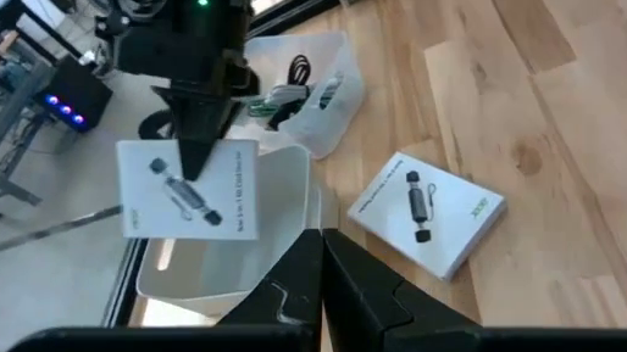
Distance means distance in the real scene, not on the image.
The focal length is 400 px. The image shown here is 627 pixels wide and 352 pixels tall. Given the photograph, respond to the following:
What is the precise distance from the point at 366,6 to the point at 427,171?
1.147 ft

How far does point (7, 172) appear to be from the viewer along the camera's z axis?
3.001 metres

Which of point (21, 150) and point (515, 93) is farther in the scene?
point (21, 150)

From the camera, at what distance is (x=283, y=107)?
1.647 ft

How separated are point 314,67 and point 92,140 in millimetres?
3225

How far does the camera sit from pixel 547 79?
1.261 feet

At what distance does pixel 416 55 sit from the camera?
19.43 inches

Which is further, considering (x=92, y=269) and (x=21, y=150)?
(x=21, y=150)

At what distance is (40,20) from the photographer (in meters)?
3.586

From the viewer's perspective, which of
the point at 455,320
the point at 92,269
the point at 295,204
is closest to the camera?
the point at 455,320

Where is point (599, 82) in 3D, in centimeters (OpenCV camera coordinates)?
(24.9, -8.2, 35.7)

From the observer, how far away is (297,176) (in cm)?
41.2

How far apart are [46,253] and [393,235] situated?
2881mm

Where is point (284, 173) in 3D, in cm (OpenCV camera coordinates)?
(-3.0, -0.2, 41.2)

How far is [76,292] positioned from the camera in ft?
6.915

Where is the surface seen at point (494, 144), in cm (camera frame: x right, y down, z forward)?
(16.6, -2.9, 37.3)

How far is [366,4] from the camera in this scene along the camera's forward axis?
2.018 ft

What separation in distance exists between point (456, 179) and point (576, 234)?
96 millimetres

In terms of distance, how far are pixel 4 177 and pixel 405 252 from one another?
3567mm

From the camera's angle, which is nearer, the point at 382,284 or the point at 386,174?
the point at 382,284

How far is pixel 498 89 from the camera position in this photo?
1.331 feet

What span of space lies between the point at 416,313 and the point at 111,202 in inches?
107.61

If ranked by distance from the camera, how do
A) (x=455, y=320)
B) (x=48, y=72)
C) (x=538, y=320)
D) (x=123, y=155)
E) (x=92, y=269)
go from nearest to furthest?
(x=455, y=320), (x=538, y=320), (x=123, y=155), (x=92, y=269), (x=48, y=72)
